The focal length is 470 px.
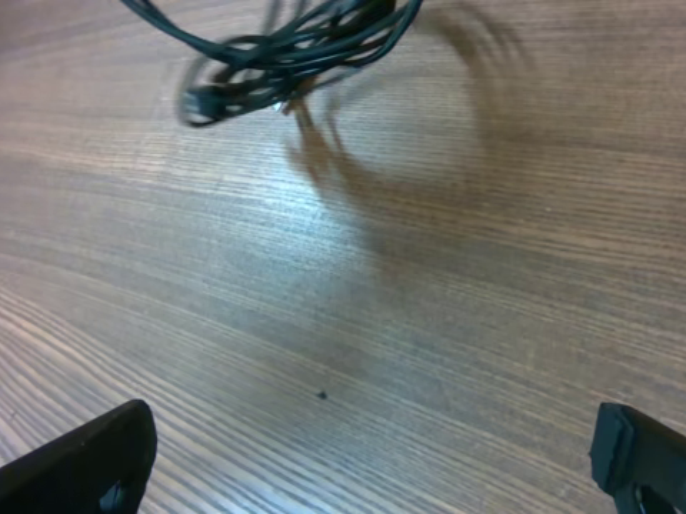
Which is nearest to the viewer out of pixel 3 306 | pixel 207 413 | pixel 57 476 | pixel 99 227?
pixel 57 476

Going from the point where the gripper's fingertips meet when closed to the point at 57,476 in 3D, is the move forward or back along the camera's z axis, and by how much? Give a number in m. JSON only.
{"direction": "back", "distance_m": 0.024}

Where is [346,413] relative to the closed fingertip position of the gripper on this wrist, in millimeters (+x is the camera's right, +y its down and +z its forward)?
(-5, 44, 138)

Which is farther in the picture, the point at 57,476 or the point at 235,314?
the point at 235,314

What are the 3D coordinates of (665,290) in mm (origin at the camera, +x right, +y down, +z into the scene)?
(129, 13, 174)

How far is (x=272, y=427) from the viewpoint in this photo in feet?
0.833

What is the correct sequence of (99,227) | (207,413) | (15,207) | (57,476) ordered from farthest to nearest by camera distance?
(15,207)
(99,227)
(207,413)
(57,476)

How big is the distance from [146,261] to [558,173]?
0.278 m

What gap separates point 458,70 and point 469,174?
6.3 centimetres

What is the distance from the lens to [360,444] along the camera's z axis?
8.87 inches

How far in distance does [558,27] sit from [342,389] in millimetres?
213

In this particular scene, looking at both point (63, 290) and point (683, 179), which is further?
point (63, 290)

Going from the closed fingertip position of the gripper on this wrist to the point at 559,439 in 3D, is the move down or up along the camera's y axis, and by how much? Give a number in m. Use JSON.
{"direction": "down", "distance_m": 0.040}

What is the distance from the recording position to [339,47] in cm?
27.1

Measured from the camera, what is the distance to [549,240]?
20.1 cm

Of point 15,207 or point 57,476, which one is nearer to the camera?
point 57,476

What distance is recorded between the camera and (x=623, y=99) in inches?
7.81

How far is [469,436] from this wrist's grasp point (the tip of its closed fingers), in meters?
0.124

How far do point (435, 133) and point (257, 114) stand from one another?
5.25 inches

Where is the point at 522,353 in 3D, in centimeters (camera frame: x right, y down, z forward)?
(7.8, 4.2, 19.6)

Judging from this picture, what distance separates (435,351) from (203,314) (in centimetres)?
15.6

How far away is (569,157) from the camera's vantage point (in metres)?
0.205

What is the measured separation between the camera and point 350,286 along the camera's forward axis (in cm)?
24.9

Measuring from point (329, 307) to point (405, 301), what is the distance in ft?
0.146

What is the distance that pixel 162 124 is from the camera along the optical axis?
0.372m

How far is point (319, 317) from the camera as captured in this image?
25.5cm

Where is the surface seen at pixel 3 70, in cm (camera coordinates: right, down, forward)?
(-38.2, -21.1, 55.3)
